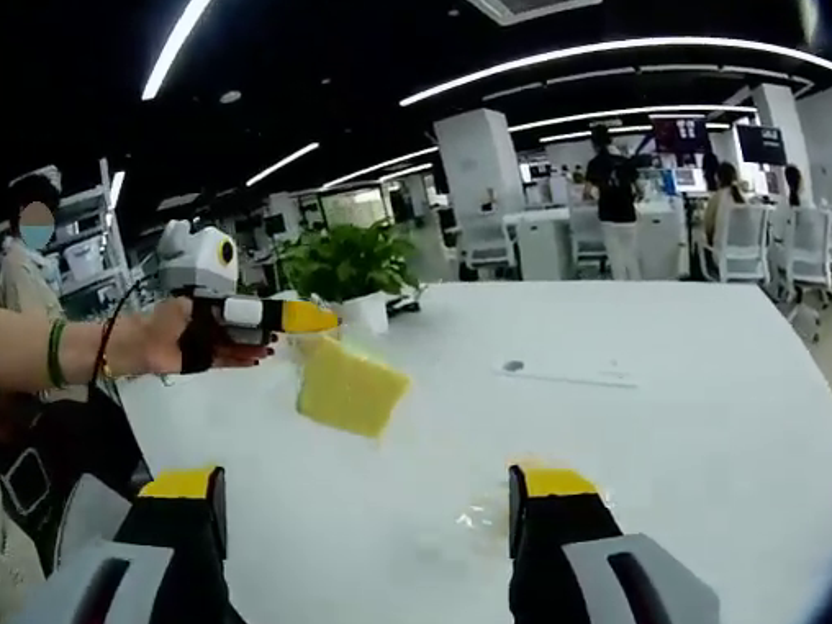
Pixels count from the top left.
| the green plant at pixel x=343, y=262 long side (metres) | 0.344 |
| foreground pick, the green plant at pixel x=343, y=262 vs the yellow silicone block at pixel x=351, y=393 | yellow silicone block |
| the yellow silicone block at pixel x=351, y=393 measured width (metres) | 0.085 |
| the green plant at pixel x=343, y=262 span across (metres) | 0.193 |
